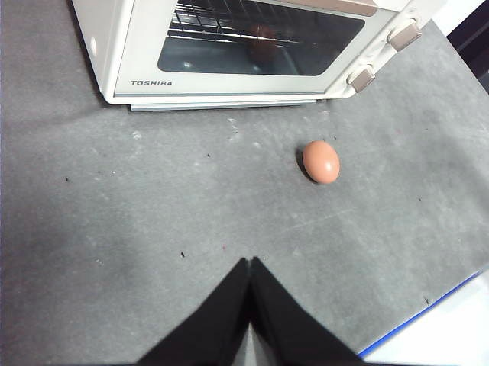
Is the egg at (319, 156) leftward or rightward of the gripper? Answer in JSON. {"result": "right"}
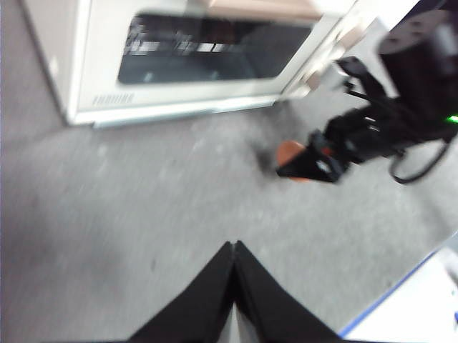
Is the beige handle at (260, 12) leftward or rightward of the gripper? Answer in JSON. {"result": "right"}
